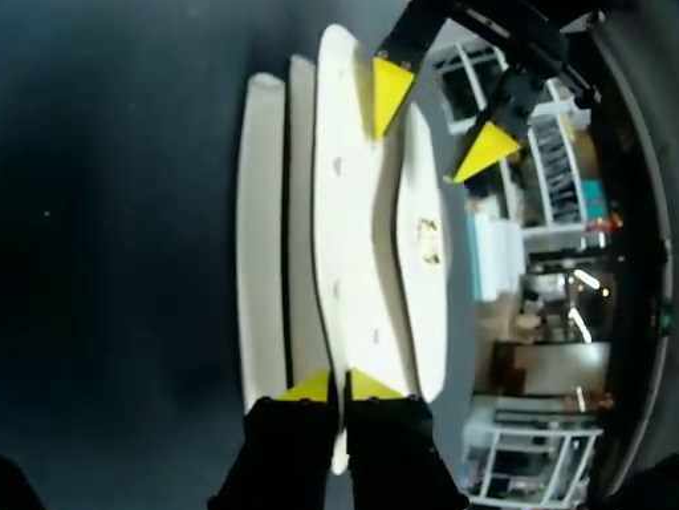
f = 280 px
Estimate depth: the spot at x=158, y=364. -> about 8.6 cm
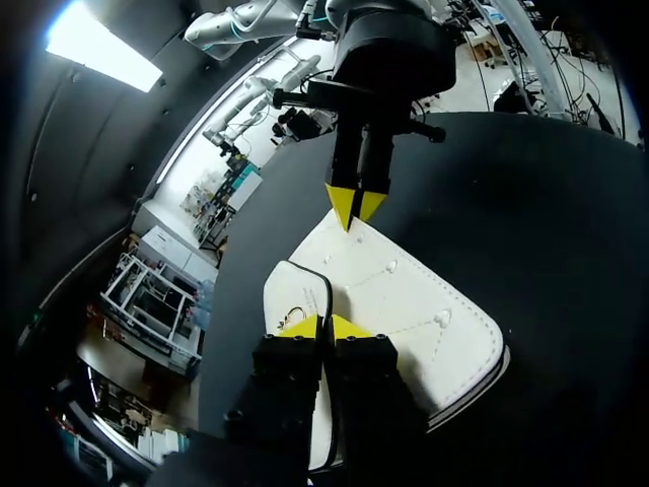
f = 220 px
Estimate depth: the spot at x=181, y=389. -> about 238.7 cm
